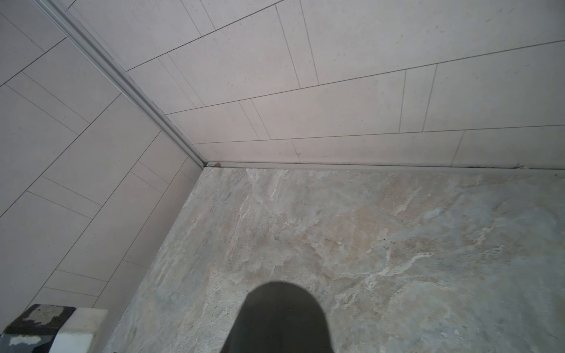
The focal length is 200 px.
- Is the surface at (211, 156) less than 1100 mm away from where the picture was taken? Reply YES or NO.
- YES
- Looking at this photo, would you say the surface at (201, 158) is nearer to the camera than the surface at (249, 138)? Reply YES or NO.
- NO
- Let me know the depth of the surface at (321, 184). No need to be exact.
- 489 mm
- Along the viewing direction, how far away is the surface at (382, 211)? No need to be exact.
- 400 mm
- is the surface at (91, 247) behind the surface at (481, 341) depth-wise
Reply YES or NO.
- YES
